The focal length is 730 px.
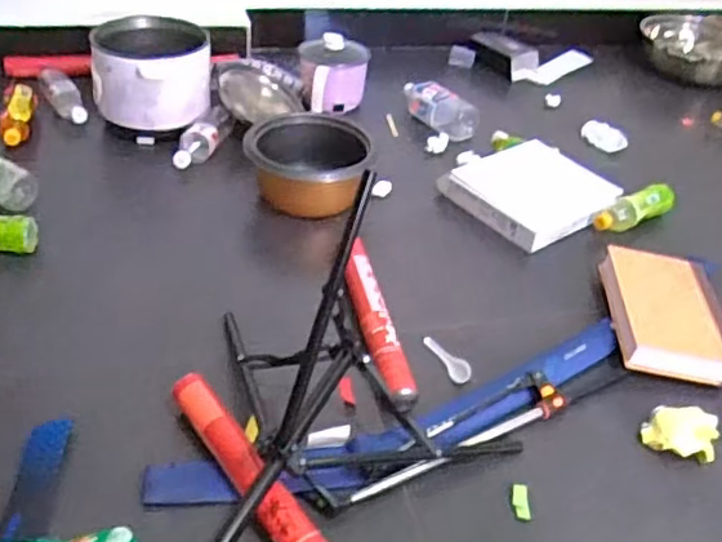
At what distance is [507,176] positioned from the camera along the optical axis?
1546 millimetres

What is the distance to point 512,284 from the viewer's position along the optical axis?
4.426ft

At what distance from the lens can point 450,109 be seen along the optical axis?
1.778 metres

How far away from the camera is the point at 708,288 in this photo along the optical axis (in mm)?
1282

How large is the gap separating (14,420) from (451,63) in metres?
1.603

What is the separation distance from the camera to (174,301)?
1287mm

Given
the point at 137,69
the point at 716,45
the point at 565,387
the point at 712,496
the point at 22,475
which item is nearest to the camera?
the point at 22,475

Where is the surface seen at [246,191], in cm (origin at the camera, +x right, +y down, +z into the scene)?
(-23.9, -16.6, 152.6)

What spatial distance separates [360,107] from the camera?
1.825 m

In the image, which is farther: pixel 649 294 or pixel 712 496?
pixel 649 294

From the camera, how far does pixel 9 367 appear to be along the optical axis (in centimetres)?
109.9

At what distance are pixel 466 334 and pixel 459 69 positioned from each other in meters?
1.156

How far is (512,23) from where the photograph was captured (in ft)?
7.566

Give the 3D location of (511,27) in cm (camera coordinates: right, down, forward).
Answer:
(46.1, -74.7, 227.3)

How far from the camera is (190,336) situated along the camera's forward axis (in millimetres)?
1257

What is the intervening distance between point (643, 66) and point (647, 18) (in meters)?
0.159

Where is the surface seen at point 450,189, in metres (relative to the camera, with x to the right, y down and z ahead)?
(0.186, -0.170, 1.531)

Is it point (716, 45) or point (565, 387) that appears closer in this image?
point (565, 387)

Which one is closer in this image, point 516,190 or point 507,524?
point 507,524

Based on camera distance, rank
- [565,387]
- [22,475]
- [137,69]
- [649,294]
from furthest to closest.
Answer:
[137,69] → [649,294] → [565,387] → [22,475]

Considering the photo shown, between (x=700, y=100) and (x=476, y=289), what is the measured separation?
131.6cm

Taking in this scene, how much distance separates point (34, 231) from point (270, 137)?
47.4 cm

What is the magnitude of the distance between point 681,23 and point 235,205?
1622 mm
